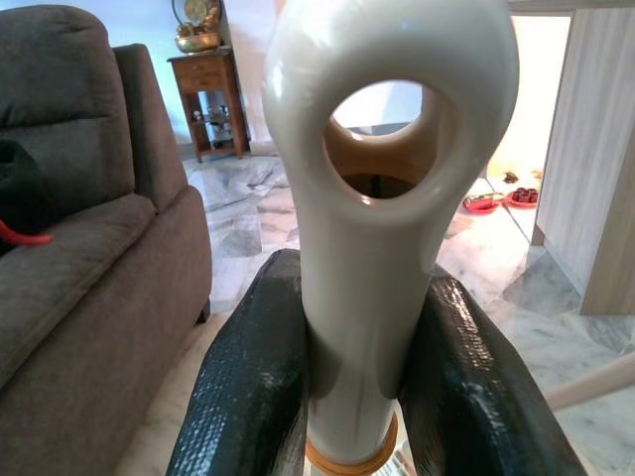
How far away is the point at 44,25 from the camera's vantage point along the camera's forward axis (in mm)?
808

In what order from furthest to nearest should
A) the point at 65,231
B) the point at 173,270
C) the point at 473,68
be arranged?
the point at 173,270 > the point at 65,231 > the point at 473,68

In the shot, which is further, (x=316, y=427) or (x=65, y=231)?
(x=65, y=231)

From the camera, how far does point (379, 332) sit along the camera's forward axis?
0.06 metres

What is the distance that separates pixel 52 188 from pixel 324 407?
0.93 metres

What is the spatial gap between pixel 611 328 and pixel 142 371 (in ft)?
3.90

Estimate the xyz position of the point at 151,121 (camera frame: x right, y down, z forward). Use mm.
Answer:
(-397, -265, 943)

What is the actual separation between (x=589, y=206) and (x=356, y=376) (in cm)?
123.7

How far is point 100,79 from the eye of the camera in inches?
32.86

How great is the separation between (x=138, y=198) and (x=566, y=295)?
4.023 ft

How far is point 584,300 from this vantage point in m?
1.13

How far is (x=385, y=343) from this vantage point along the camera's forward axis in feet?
0.22

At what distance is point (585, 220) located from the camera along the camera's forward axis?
3.615ft

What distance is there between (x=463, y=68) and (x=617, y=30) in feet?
3.88

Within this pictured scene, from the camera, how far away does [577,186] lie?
1.14 metres

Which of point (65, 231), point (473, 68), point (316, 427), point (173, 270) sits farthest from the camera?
point (173, 270)

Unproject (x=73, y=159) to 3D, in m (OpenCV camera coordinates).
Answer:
(-0.504, -0.154, 0.822)

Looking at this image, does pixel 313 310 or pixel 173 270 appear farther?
pixel 173 270

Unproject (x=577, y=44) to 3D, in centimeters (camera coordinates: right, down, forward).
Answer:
(70.4, -52.4, 111.5)

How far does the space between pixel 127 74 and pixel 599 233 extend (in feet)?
3.94

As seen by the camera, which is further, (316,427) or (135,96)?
(135,96)

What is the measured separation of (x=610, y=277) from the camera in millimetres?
1076

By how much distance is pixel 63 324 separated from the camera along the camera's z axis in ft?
2.12
